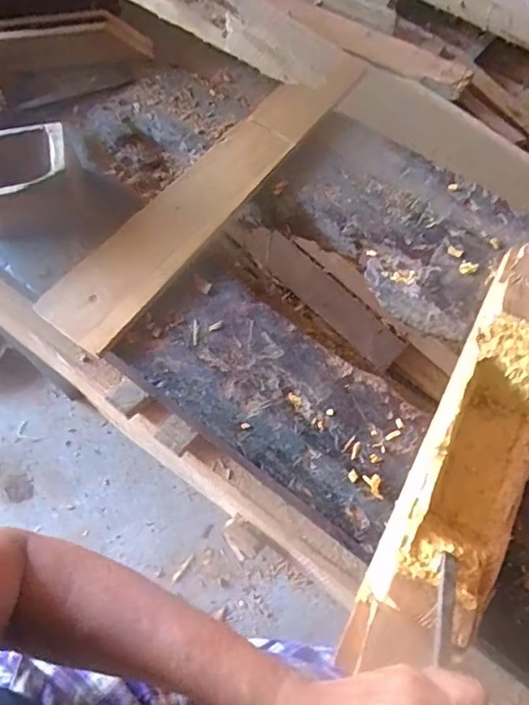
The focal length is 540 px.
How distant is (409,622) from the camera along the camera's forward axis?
14.71 inches

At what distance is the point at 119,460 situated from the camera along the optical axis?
1.147 m

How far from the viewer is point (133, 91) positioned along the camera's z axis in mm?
657

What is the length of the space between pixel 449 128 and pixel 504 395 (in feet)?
2.059

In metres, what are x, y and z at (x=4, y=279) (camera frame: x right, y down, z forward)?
(-0.284, -0.080, 0.586)

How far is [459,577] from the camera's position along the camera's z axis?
0.383m

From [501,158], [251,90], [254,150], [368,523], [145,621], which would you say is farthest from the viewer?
[501,158]

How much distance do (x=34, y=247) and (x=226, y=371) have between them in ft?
0.849

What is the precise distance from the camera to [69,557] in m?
0.357

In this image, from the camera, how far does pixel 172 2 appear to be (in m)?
1.186

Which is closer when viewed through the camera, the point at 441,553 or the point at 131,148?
the point at 441,553

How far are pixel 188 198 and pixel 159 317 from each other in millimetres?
143

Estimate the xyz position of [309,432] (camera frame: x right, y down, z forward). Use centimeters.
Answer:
(3.9, 7.1, 47.5)

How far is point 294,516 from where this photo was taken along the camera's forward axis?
1.676ft

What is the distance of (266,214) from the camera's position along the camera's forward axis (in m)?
0.597

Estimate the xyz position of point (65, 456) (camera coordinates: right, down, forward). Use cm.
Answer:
(-43.1, 22.5, 116.6)

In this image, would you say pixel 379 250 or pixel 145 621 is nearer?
pixel 145 621

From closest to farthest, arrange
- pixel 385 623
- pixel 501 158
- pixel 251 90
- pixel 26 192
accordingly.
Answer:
pixel 385 623 < pixel 26 192 < pixel 251 90 < pixel 501 158

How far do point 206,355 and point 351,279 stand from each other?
0.545 metres

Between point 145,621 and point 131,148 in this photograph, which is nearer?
point 145,621

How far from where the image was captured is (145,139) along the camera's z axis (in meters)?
0.650

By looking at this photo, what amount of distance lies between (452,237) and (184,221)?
0.926 feet

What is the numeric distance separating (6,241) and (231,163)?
25.3cm
